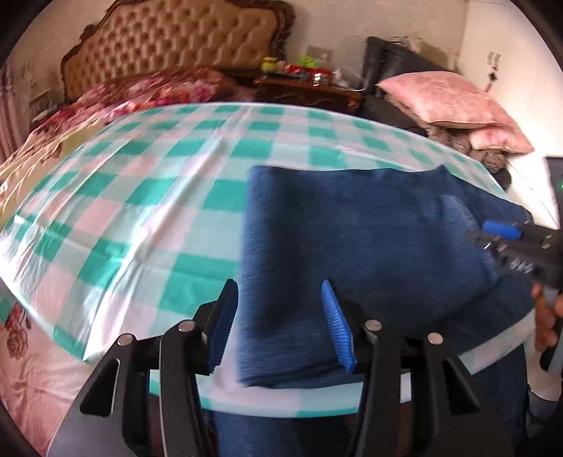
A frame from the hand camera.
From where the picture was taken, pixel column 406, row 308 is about 0.15 m away.
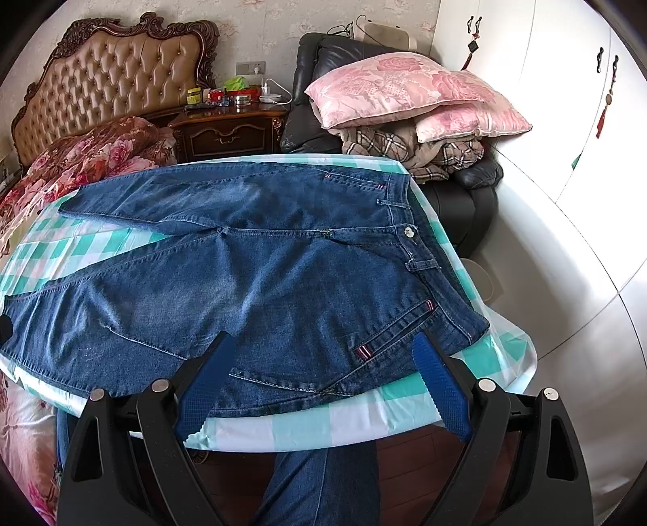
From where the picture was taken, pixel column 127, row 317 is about 0.24 m away.
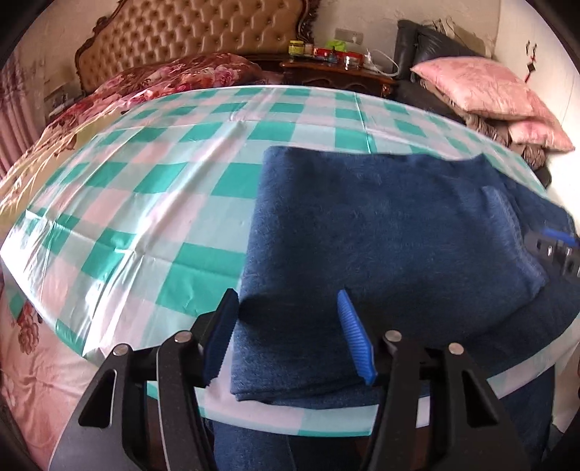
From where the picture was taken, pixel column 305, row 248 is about 0.15 m away.
